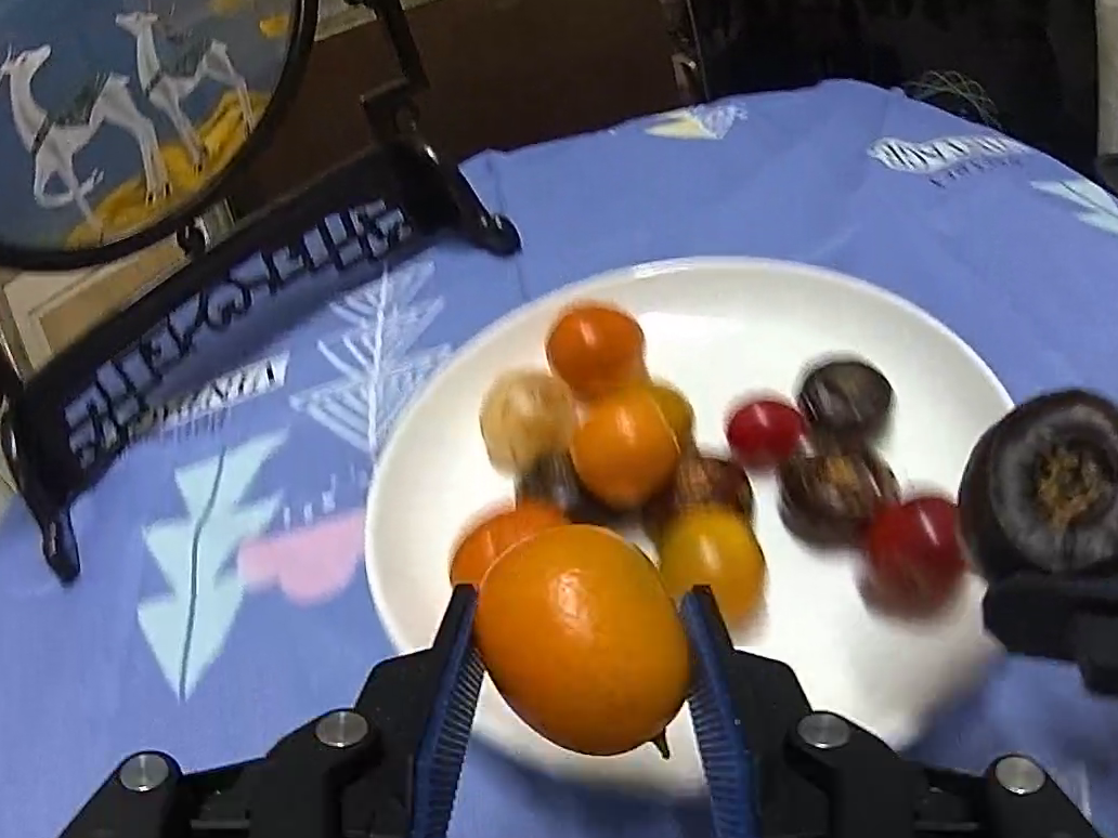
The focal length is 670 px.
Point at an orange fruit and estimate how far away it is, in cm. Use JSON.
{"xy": [583, 644], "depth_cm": 9.3}
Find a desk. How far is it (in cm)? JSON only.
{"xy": [81, 650], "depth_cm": 27.1}
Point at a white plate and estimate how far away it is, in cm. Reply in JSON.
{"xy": [902, 334], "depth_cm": 27.1}
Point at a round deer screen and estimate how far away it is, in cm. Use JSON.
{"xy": [90, 43], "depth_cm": 26.1}
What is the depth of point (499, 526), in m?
0.210
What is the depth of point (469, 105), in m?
1.030
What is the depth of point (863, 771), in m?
0.068
